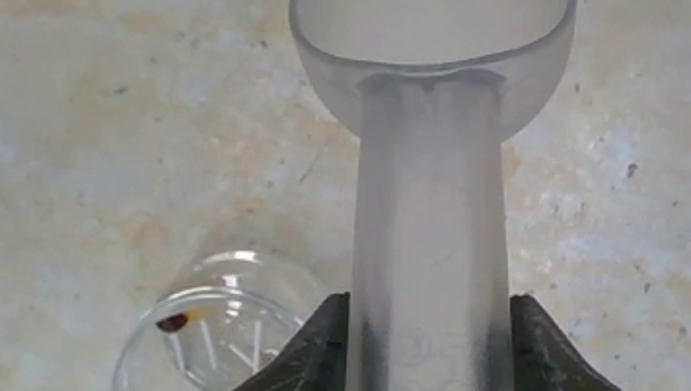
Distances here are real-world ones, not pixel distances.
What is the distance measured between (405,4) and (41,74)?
0.856ft

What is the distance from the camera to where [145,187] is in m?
0.382

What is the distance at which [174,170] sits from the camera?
1.240 feet

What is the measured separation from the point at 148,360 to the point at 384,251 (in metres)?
0.304

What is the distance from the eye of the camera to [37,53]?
0.369 m

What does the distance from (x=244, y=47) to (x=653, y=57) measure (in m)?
0.171

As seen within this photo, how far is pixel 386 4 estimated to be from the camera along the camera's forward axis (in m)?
0.150

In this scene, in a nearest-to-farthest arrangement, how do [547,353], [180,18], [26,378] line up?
1. [547,353]
2. [180,18]
3. [26,378]

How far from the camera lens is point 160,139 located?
375 mm

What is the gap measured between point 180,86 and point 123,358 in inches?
5.21

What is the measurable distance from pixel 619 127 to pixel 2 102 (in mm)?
263

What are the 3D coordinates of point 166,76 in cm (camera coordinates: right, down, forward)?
(-7.4, -5.0, 36.6)

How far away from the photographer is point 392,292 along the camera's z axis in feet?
0.409

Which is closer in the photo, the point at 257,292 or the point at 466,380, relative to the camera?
the point at 466,380

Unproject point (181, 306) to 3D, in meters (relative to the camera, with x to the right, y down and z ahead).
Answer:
(-0.072, 0.050, 0.395)

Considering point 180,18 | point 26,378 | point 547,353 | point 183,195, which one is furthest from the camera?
point 26,378

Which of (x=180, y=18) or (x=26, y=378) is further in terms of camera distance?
(x=26, y=378)

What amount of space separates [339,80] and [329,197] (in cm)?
22.2

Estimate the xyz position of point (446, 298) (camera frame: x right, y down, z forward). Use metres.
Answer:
(0.015, 0.015, 0.123)

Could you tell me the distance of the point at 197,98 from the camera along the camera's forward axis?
1.206ft

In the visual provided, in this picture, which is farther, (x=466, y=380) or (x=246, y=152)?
(x=246, y=152)

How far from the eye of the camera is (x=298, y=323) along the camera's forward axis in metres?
0.393

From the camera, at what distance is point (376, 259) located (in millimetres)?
127
